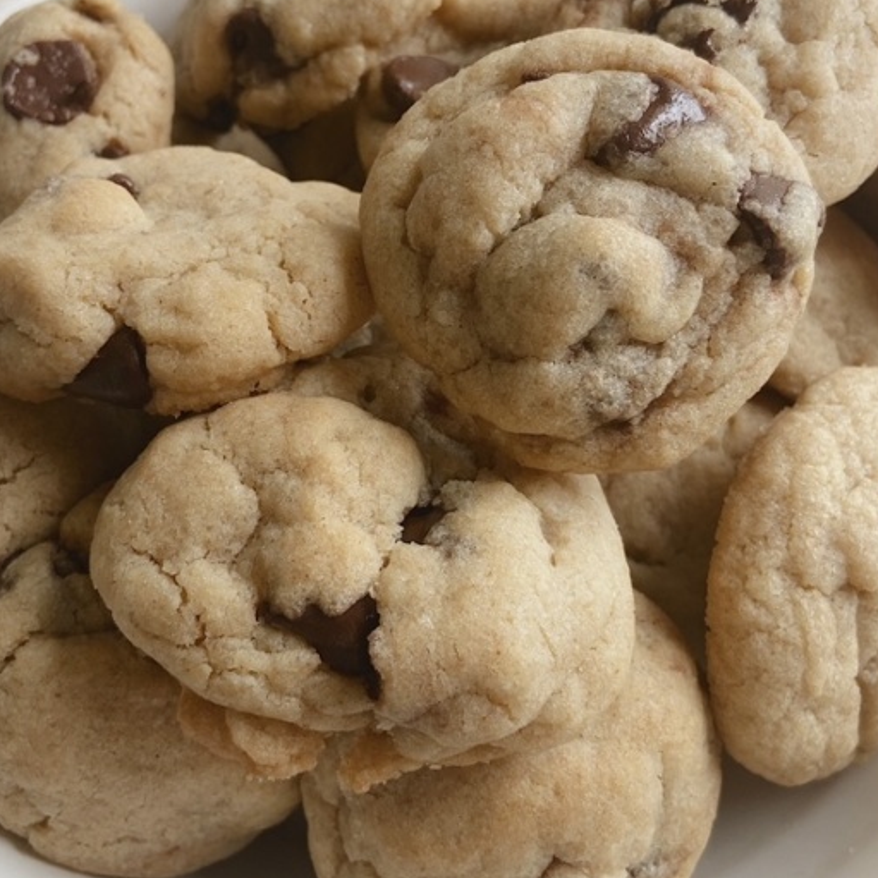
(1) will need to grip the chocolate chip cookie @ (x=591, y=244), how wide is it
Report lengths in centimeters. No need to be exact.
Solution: Probably around 4 cm.
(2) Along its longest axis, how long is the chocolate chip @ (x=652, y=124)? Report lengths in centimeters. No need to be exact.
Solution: Estimated 1 cm.
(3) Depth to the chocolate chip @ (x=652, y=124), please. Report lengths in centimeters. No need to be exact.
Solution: I'd estimate 19 cm.
